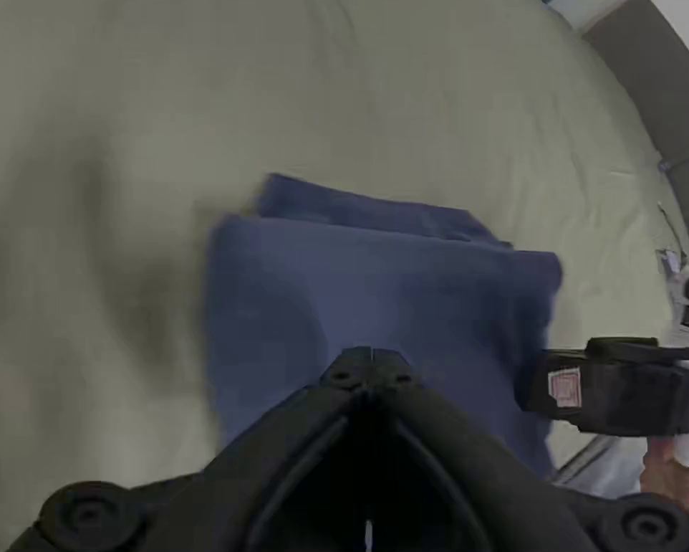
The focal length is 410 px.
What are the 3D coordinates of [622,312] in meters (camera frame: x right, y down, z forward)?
(0.371, 0.067, 0.469)

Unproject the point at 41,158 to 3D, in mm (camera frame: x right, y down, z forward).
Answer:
(-137, -44, 145)

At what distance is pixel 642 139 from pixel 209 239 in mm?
1170

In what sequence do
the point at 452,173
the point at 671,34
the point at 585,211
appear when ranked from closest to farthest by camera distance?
the point at 452,173, the point at 585,211, the point at 671,34

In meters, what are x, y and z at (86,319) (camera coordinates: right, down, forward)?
(-0.104, 0.023, 0.146)

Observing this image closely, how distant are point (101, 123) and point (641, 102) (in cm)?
136.0

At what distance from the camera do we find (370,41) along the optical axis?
0.310 metres

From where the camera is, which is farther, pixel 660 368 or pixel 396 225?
pixel 396 225

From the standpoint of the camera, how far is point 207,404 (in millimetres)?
168

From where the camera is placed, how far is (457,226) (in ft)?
0.957

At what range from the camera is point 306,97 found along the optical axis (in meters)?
0.249

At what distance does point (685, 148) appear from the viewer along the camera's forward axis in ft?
2.748

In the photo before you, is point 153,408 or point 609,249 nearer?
point 153,408

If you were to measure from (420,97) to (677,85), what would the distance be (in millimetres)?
1124

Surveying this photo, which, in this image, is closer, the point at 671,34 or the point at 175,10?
the point at 175,10

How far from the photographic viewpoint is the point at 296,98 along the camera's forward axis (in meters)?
0.242

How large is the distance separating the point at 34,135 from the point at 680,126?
135.5 centimetres

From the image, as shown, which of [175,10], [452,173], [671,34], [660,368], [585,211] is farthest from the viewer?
[671,34]

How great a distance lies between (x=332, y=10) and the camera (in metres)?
0.293

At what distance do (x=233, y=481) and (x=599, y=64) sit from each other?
4.621ft

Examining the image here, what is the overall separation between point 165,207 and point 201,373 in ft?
0.251

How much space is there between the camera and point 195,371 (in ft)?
0.554

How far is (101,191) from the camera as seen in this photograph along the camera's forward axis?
16.1cm
